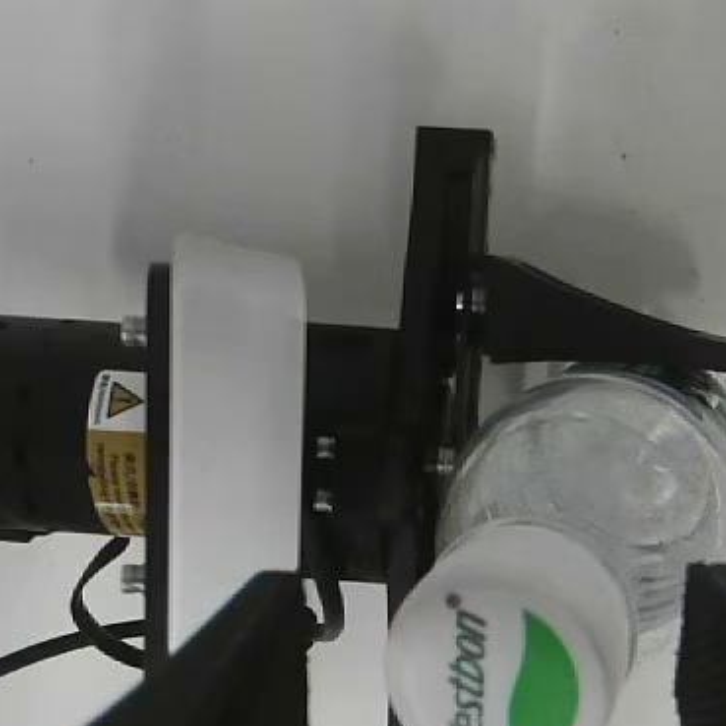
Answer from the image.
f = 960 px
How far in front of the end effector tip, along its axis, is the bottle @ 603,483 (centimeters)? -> 5.0 cm
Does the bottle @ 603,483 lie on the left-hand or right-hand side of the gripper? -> right
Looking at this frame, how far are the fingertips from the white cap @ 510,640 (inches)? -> 0.3 in
